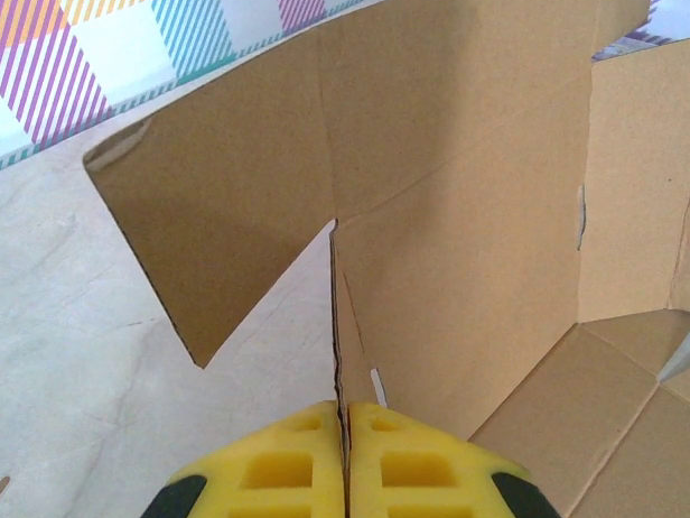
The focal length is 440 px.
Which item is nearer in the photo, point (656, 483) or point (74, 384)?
point (656, 483)

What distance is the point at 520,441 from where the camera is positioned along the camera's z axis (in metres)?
0.215

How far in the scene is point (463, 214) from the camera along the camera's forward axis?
15.3 cm

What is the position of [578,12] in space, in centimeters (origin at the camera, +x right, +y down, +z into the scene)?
(8.6, -9.1, 16.2)

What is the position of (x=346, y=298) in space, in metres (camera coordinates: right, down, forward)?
(0.000, 0.011, 0.122)

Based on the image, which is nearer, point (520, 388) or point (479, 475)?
point (479, 475)

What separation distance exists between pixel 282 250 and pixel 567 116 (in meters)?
0.148

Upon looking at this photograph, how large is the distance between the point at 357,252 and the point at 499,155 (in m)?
0.072

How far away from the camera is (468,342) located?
185 millimetres

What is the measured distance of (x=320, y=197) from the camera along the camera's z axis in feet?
0.332

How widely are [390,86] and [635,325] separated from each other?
8.90 inches

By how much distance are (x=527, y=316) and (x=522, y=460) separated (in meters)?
0.069

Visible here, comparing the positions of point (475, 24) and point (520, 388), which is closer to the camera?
point (475, 24)

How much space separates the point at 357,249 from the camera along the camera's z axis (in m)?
0.120

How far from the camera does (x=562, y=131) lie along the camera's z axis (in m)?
0.185

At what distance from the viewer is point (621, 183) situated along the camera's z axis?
0.212 meters

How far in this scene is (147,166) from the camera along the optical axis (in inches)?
2.60
